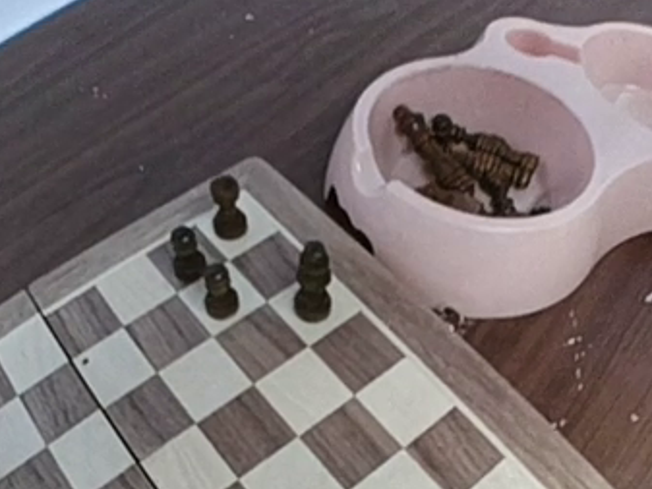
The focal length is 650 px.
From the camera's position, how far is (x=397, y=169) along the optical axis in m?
0.374

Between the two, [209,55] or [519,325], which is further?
[209,55]

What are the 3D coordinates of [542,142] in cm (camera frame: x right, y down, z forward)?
(12.8, -6.3, 37.1)

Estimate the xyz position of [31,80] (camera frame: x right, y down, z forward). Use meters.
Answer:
(-0.224, -0.133, 0.461)

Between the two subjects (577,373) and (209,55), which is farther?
(209,55)

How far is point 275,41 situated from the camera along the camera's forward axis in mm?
476

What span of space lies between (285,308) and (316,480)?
8.3cm

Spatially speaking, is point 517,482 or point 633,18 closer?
point 517,482

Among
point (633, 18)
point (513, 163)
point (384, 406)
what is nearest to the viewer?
point (384, 406)

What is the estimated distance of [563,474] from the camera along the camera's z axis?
24.1 cm

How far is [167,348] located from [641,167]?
0.848ft

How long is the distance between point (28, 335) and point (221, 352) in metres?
0.095

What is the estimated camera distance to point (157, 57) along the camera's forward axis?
0.469 m

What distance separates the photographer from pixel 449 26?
49.3 cm

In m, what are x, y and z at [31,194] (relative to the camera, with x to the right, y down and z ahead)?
(-0.182, -0.036, 0.379)

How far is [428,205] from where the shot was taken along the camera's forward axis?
0.298 m

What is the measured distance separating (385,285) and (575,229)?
9.6 cm

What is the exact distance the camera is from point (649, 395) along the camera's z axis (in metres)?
0.289

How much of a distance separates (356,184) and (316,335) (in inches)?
3.25

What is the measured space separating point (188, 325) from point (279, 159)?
141mm

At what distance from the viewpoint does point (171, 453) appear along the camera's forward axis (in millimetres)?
247

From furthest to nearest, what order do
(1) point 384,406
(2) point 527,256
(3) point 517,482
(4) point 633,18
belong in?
(4) point 633,18 > (2) point 527,256 > (1) point 384,406 > (3) point 517,482

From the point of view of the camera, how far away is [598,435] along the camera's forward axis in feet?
0.906
